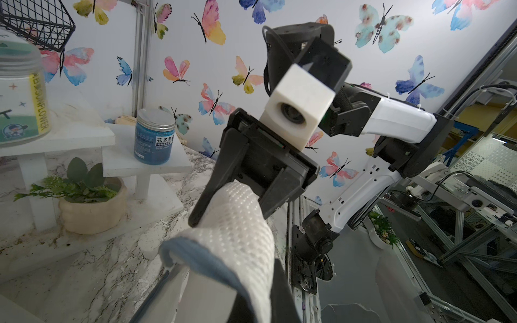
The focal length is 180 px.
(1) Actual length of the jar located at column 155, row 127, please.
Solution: 9.9 centimeters
